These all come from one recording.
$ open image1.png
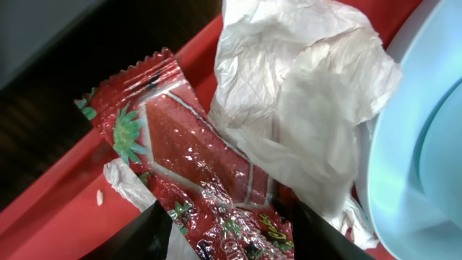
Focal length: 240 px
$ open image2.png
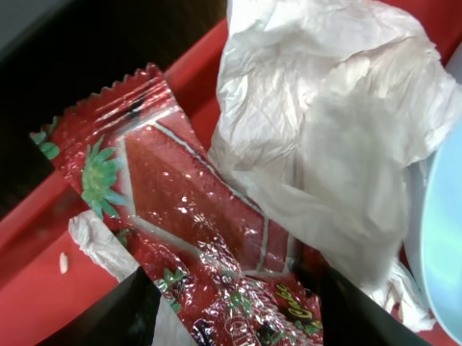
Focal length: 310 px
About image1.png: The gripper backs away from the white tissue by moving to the left.
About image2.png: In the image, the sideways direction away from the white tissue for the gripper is left.
